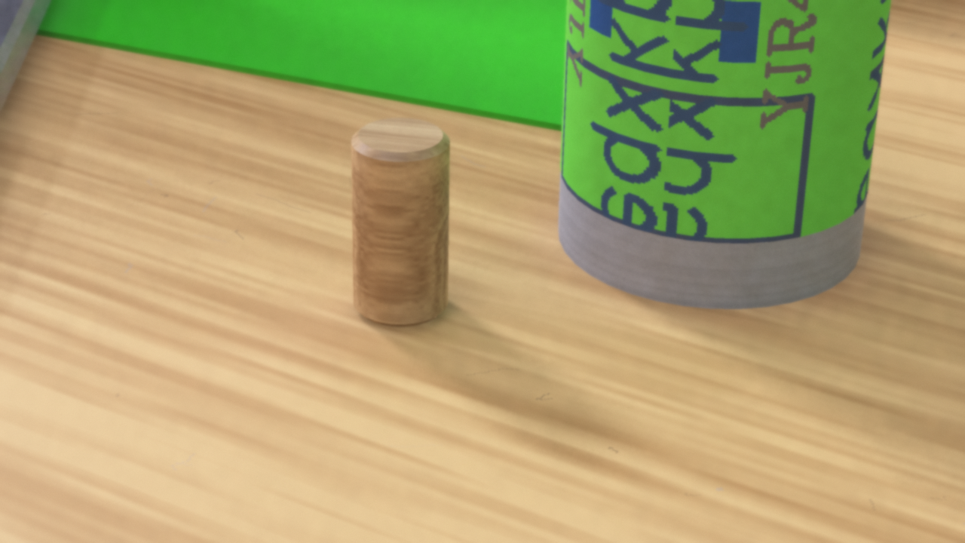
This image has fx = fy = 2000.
Operator: What's the cylinder at x=400, y=221's width?
Robot: 0.019 m
Operator: Along its longest axis, how long is the cylinder at x=400, y=221?
Robot: 0.041 m
